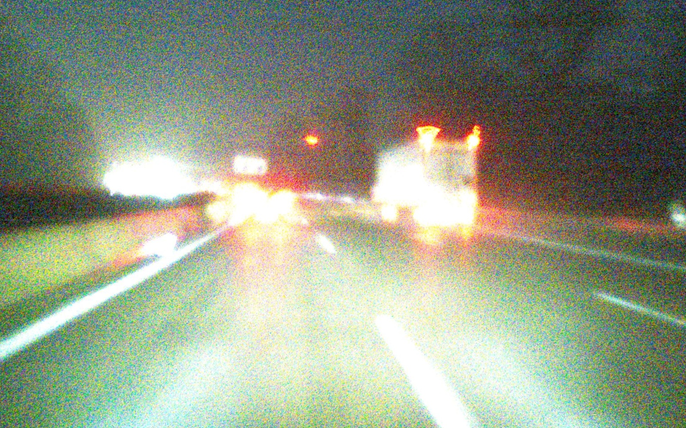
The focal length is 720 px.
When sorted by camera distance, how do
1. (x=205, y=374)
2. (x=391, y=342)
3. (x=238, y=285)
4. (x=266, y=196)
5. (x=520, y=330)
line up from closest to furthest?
(x=205, y=374)
(x=391, y=342)
(x=520, y=330)
(x=238, y=285)
(x=266, y=196)

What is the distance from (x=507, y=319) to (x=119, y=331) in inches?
183

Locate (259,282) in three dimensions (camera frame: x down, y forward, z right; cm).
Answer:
(110, 1216, -140)

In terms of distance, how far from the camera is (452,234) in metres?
32.3

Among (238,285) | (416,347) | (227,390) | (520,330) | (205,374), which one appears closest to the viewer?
(227,390)

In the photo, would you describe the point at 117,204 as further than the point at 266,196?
No

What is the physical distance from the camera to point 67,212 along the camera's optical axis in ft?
51.3

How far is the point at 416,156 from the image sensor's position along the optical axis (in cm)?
3218

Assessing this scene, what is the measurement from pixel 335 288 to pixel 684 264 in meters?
9.17

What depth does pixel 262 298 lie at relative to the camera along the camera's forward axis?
10.7 meters

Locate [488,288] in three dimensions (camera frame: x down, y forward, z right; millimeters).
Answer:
(1168, 12023, 2402)

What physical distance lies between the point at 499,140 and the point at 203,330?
25.8 m

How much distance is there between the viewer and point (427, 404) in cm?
541

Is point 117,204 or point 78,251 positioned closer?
point 78,251

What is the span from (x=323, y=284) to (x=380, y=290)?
1190 mm

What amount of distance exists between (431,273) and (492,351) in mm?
6769

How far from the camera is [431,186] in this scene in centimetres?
3220

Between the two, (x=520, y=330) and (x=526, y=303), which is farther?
(x=526, y=303)

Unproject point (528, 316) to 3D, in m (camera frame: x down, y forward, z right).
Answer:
(1.26, 9.35, 2.39)

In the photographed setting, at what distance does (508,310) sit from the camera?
9657 millimetres

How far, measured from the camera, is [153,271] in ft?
47.0

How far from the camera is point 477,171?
32.4 meters

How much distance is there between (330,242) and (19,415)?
58.6 ft
